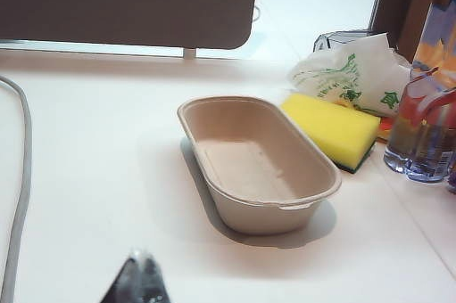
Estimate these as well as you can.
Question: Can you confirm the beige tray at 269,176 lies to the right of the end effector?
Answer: yes

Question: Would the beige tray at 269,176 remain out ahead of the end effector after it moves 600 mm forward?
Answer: no

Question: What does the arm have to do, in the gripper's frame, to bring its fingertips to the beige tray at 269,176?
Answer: right by 96 mm, down by 186 mm, forward by 248 mm

